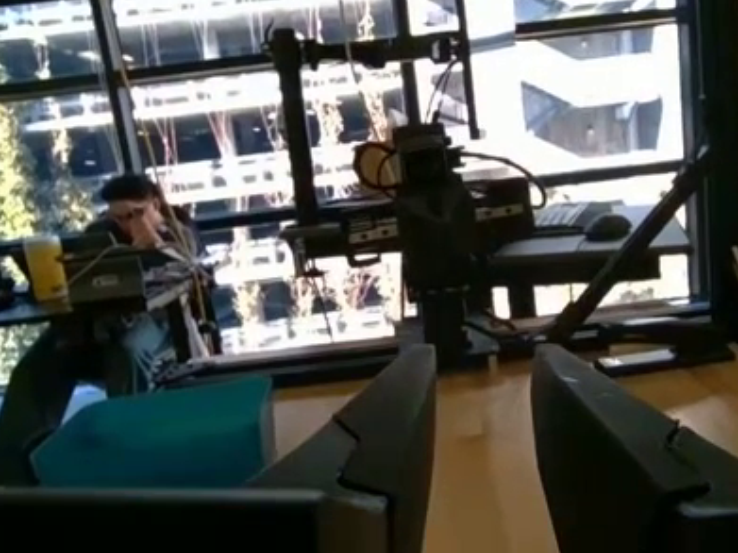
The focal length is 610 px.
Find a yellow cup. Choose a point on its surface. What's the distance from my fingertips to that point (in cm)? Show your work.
Where the fingertips would meet: pixel (489, 374), depth: about 11.0 cm
Yellow cup: pixel (42, 248), depth: about 210.4 cm
Ahead = object depth - fingertip depth = 210.4 - 11.0 = 199.4 cm
Right of the fingertips: about -136.3 cm
Down from the fingertips: about -8.6 cm
Distance = sqrt(ahead^2 + right^2 + down^2) = sqrt(199.4^2 + (-136.3)^2 + (-8.6)^2) = 241.7 cm
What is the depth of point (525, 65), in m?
3.399
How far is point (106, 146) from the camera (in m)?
3.314
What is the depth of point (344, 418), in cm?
7.5
